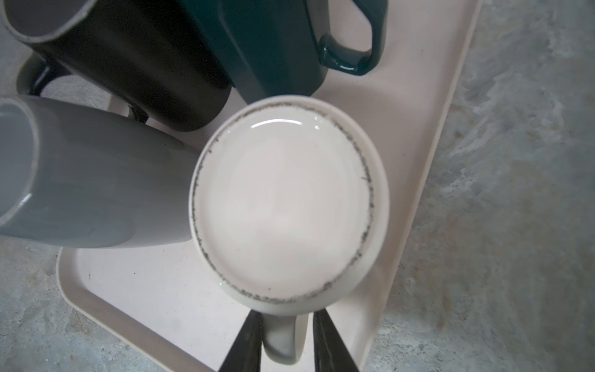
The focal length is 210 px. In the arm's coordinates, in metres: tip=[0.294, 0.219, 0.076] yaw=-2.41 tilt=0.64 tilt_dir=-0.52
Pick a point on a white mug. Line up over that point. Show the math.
White mug: pixel (290, 203)
Going straight down, the gripper lands at: (289, 316)
Gap right in the image ≈ 0.005 m
Gap up in the image ≈ 0.046 m
Image right, in the arm's axes = (cos(yaw), sin(yaw)) = (cos(-2.41), sin(-2.41)) = (-0.744, -0.668)
Image up, in the arm's axes = (-sin(yaw), cos(yaw)) = (0.668, -0.744)
Move = gap right × image right + gap up × image up = 0.005 × (-0.744, -0.668) + 0.046 × (0.668, -0.744) = (0.027, -0.038) m
Target = tip + move = (0.294, 0.219) + (0.027, -0.038) = (0.321, 0.181) m
Distance to move = √(0.027² + (-0.038)²) = 0.047 m
Lined up already (within 0.02 m)? 0.047 ≥ 0.02, so no
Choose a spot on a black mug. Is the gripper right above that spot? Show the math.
Black mug: pixel (133, 45)
Going straight down, the gripper lands at: (289, 316)
Gap right in the image ≈ -0.080 m
Gap up in the image ≈ 0.125 m
Image right, in the arm's axes = (cos(yaw), sin(yaw)) = (cos(-2.41), sin(-2.41)) = (-0.744, -0.668)
Image up, in the arm's axes = (-sin(yaw), cos(yaw)) = (0.668, -0.744)
Move = gap right × image right + gap up × image up = -0.080 × (-0.744, -0.668) + 0.125 × (0.668, -0.744) = (0.143, -0.040) m
Target = tip + move = (0.294, 0.219) + (0.143, -0.040) = (0.437, 0.179) m
Distance to move = √(0.143² + (-0.040)²) = 0.148 m
Lined up (within 0.02 m)? 0.148 ≥ 0.02, so no
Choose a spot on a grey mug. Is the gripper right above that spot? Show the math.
Grey mug: pixel (96, 174)
Going straight down, the gripper lands at: (289, 316)
Gap right in the image ≈ -0.087 m
Gap up in the image ≈ 0.059 m
Image right, in the arm's axes = (cos(yaw), sin(yaw)) = (cos(-2.41), sin(-2.41)) = (-0.744, -0.668)
Image up, in the arm's axes = (-sin(yaw), cos(yaw)) = (0.668, -0.744)
Move = gap right × image right + gap up × image up = -0.087 × (-0.744, -0.668) + 0.059 × (0.668, -0.744) = (0.104, 0.014) m
Target = tip + move = (0.294, 0.219) + (0.104, 0.014) = (0.398, 0.233) m
Distance to move = √(0.104² + 0.014²) = 0.105 m
Lined up (within 0.02 m)? 0.105 ≥ 0.02, so no
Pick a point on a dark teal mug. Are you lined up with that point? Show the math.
Dark teal mug: pixel (273, 45)
Going straight down, the gripper lands at: (289, 316)
Gap right in the image ≈ -0.010 m
Gap up in the image ≈ 0.128 m
Image right, in the arm's axes = (cos(yaw), sin(yaw)) = (cos(-2.41), sin(-2.41)) = (-0.744, -0.668)
Image up, in the arm's axes = (-sin(yaw), cos(yaw)) = (0.668, -0.744)
Move = gap right × image right + gap up × image up = -0.010 × (-0.744, -0.668) + 0.128 × (0.668, -0.744) = (0.093, -0.089) m
Target = tip + move = (0.294, 0.219) + (0.093, -0.089) = (0.387, 0.130) m
Distance to move = √(0.093² + (-0.089)²) = 0.129 m
Lined up (within 0.02 m)? 0.129 ≥ 0.02, so no
